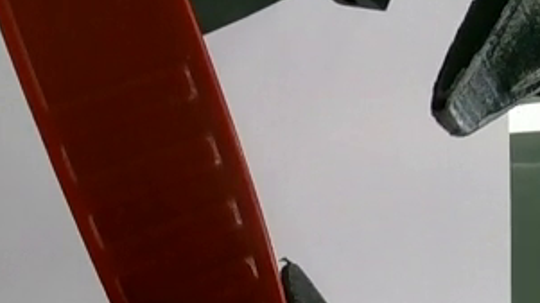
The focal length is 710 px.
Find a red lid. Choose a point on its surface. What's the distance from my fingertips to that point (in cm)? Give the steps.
Where the fingertips would meet: pixel (231, 271), depth: about 14.9 cm
Red lid: pixel (124, 99), depth: about 8.0 cm
Forward = object depth - fingertip depth = 8.0 - 14.9 = -6.9 cm
Right of the fingertips: about -1.0 cm
Down from the fingertips: about -2.9 cm
Total distance = sqrt(forward^2 + right^2 + down^2) = sqrt((-6.9)^2 + (-1.0)^2 + (-2.9)^2) = 7.6 cm
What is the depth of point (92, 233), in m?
0.08
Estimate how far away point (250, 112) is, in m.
0.74
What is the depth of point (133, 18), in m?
0.08
